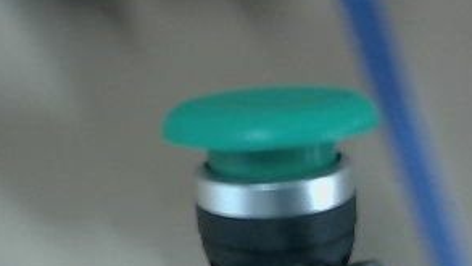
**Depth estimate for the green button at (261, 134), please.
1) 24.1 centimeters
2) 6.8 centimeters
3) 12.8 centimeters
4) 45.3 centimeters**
3)

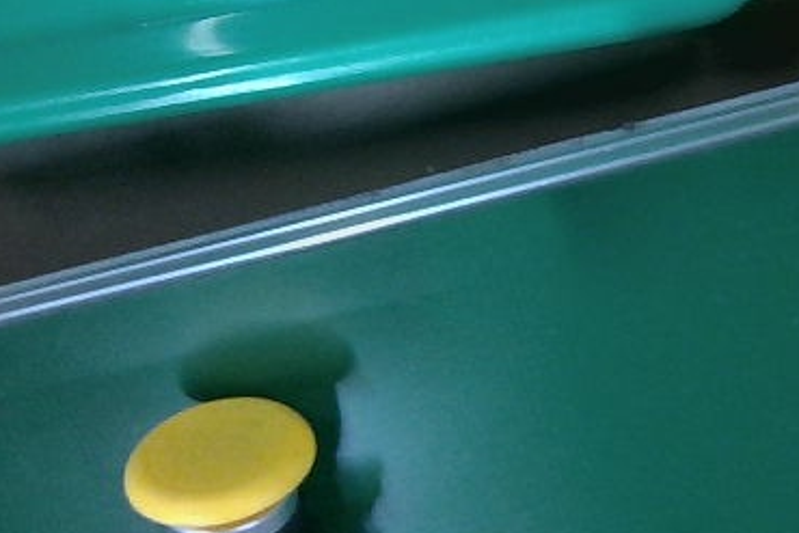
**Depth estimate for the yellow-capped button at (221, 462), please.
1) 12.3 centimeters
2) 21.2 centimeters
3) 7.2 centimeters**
2)

